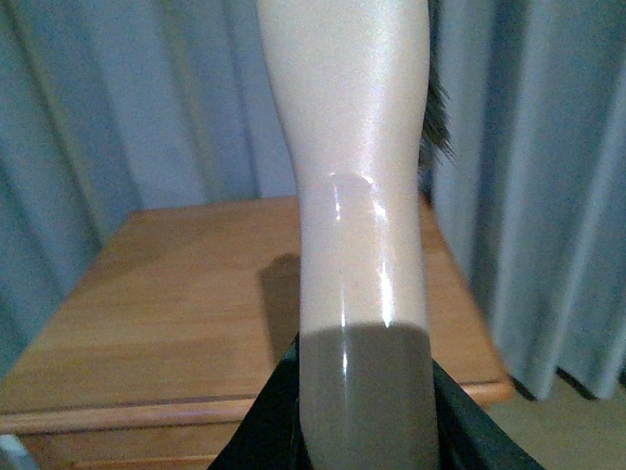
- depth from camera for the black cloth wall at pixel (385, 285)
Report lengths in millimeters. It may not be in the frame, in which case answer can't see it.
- can't see it
